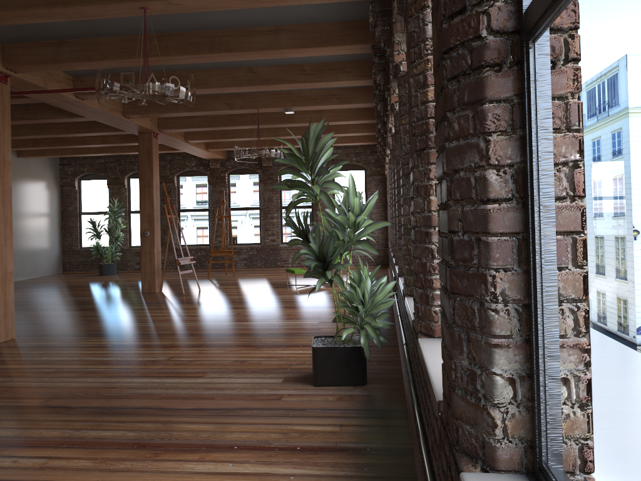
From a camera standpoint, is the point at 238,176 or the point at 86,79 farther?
the point at 238,176

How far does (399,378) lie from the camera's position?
4.46 meters

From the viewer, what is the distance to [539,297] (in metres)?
1.21

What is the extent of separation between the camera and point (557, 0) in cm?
102

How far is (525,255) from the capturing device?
1262mm

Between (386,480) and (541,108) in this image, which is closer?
(541,108)

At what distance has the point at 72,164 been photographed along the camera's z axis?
15910 mm

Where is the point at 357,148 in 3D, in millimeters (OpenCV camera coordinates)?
(993, -1791, 15033)

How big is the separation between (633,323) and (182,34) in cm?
601

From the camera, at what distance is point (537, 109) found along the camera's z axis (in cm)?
120

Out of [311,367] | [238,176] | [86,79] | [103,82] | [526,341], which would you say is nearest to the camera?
[526,341]

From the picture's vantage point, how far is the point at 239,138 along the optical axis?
1200cm

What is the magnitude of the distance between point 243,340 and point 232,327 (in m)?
0.79

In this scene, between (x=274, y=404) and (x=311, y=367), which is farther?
(x=311, y=367)

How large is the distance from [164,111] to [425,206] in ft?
10.3

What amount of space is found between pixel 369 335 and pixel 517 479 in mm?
3056

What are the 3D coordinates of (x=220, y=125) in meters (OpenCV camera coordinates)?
(-1.89, -1.69, 10.51)

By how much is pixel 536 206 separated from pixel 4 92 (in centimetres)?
684

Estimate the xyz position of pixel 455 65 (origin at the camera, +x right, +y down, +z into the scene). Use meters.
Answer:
(0.33, -0.37, 1.38)

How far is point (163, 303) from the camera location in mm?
9167

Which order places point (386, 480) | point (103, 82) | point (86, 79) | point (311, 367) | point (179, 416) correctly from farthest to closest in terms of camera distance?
point (86, 79)
point (311, 367)
point (103, 82)
point (179, 416)
point (386, 480)

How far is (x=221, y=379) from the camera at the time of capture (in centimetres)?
458

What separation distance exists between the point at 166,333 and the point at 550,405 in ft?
19.6
